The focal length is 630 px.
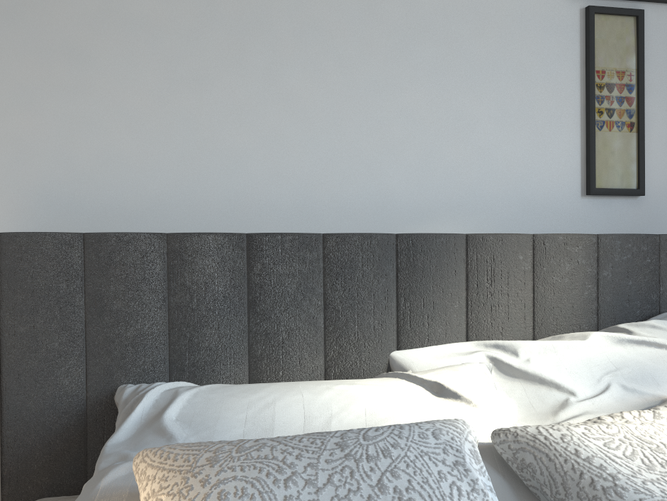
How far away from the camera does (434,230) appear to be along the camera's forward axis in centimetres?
161

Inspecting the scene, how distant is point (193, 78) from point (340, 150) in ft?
1.29

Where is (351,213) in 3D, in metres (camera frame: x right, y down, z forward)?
(0.04, -0.09, 1.58)

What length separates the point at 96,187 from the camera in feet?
4.83

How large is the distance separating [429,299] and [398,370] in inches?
6.9

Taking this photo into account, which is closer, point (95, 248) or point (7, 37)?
point (95, 248)

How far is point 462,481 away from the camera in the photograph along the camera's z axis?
2.73 feet

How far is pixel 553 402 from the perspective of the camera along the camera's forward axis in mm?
1283

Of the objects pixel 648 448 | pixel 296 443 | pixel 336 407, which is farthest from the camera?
pixel 336 407

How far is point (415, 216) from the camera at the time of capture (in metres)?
1.61

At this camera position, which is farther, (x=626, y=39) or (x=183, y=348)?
(x=626, y=39)

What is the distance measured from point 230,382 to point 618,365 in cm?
83

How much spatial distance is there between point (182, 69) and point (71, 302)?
23.7 inches

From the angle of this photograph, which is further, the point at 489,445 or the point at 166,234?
the point at 166,234

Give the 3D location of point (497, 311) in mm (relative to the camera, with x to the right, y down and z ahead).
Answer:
(383, 142, 1465)

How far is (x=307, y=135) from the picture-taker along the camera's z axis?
1558 mm

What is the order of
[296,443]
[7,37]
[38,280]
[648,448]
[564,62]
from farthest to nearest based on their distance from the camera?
1. [564,62]
2. [7,37]
3. [38,280]
4. [648,448]
5. [296,443]

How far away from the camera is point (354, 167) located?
158cm

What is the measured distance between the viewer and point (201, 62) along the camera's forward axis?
4.97ft

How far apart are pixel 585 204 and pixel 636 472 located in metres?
0.95

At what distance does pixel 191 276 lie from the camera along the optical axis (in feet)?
4.42

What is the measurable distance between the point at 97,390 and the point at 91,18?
2.78 ft

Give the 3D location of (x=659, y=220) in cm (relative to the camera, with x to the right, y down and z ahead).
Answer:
(90, -8, 173)
